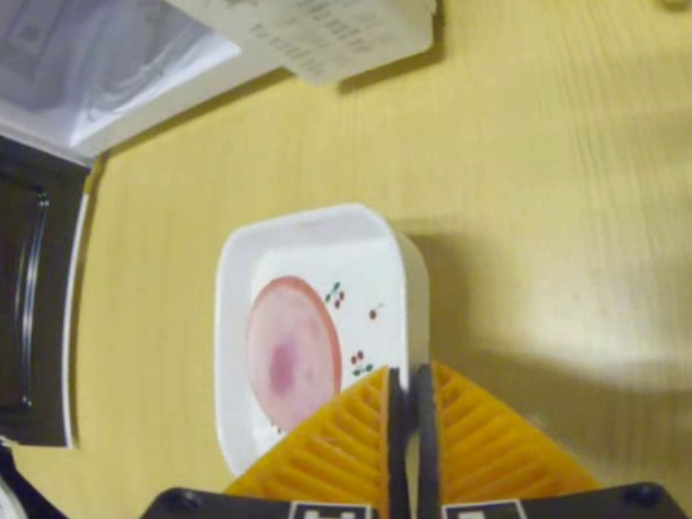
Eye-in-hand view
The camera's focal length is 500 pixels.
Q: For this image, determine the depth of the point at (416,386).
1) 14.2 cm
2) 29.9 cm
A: 1) 14.2 cm
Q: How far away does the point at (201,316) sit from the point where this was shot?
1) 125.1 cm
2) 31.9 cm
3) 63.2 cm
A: 2) 31.9 cm
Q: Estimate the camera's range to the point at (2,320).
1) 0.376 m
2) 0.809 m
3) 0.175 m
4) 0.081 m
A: 1) 0.376 m
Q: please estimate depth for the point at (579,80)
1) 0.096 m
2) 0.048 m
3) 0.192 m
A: 3) 0.192 m
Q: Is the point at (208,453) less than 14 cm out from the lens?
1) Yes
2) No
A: 2) No
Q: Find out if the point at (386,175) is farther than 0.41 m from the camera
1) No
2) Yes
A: 1) No
